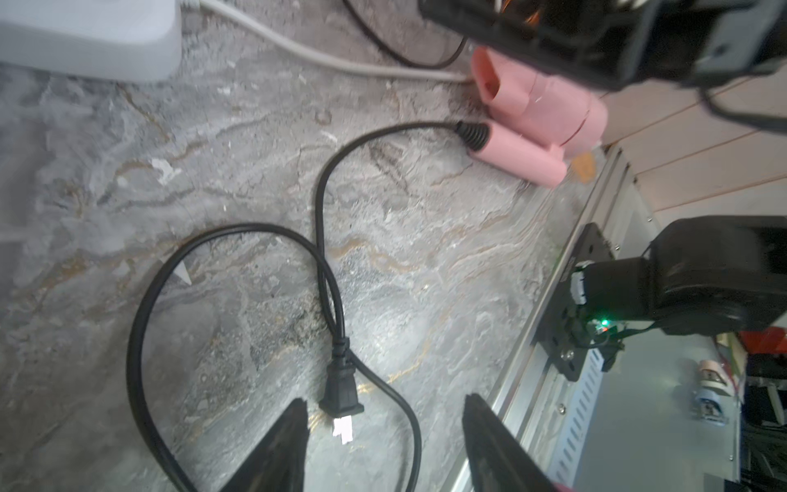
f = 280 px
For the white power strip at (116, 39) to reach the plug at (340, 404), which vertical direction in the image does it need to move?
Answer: down
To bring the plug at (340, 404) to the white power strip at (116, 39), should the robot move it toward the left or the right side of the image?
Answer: left
